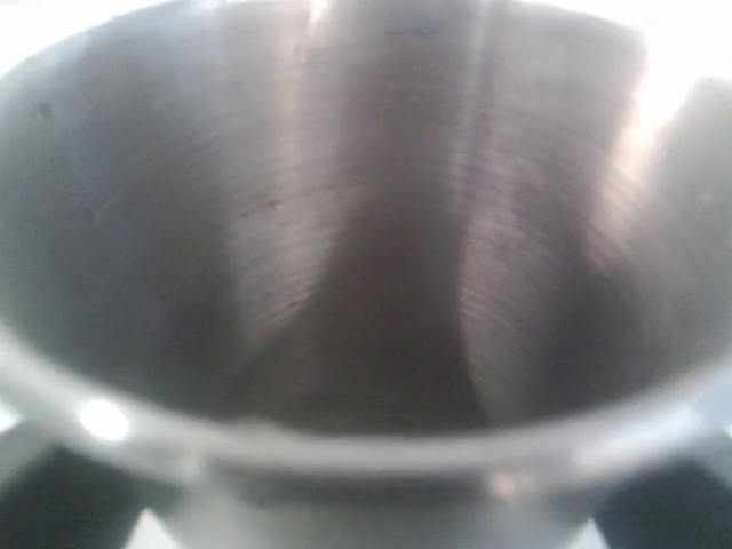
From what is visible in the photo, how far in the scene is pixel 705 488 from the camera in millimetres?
69

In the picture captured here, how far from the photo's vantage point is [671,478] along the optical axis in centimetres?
7.3

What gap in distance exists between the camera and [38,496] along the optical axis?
65 millimetres

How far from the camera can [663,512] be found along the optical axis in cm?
7.2

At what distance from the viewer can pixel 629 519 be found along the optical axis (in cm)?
8.1
